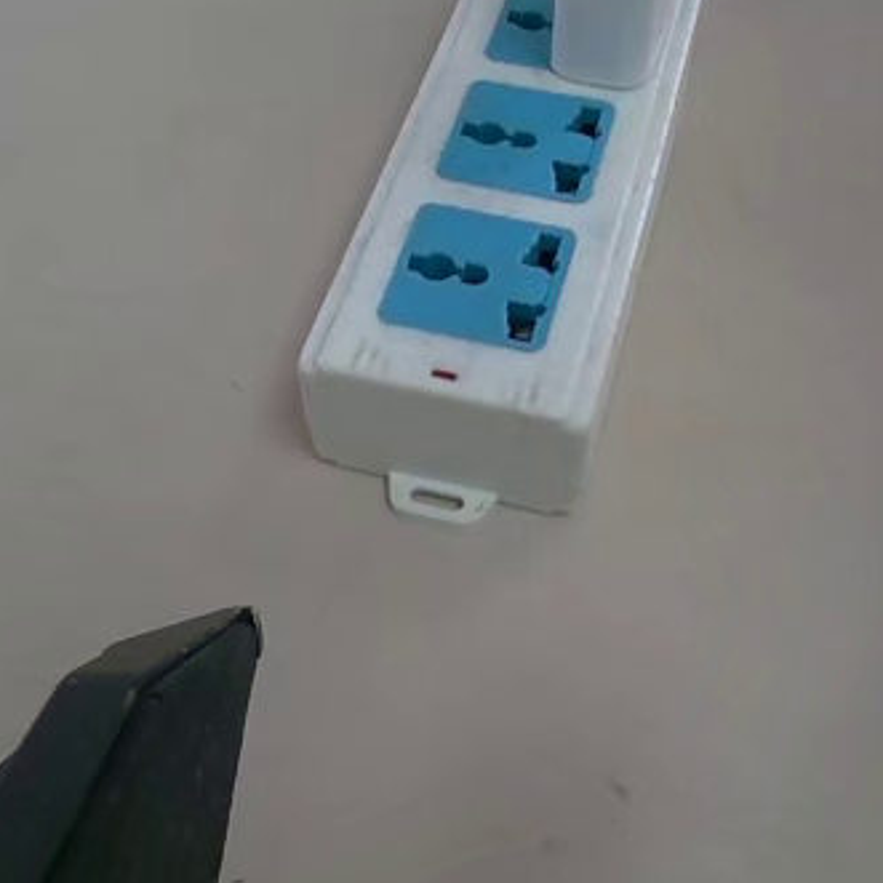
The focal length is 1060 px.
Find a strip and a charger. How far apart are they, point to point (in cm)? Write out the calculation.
Strip: pixel (497, 214), depth ≈ 20.5 cm
Charger: pixel (617, 1), depth ≈ 21.1 cm
Gap across the image ≈ 5.2 cm
Depth gap = 21.1 - 20.5 = 0.6 cm
Distance = sqrt(gap across the image^2 + depth gap^2) = sqrt(5.2^2 + 0.6^2) = 5.2 cm
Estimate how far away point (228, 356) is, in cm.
22.5
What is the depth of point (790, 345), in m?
0.23
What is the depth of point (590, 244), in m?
0.20
